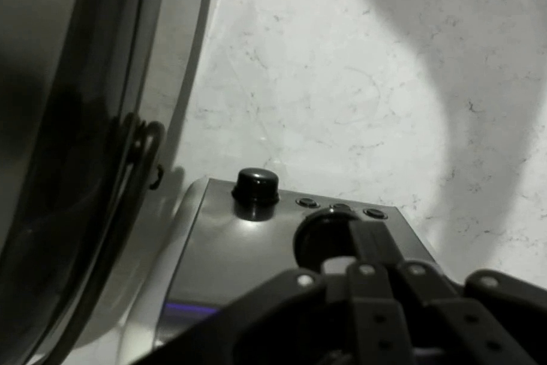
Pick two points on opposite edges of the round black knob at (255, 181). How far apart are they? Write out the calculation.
True size ≈ 2.3 cm
Opposite edges: (255, 168), (255, 205)
Size in the image = 205 - 168 = 37 px
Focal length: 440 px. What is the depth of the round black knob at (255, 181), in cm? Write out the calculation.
Distance from the camera = focal length · true size / size in the image = 440 · 2.3 / 37 = 27.4 cm
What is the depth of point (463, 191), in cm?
33.0
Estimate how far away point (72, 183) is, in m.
0.14
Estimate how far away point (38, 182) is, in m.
0.13
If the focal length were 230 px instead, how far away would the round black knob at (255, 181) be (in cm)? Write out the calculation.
Distance from the camera = focal length · true size / size in the image = 230 · 2.3 / 37 = 14.3 cm
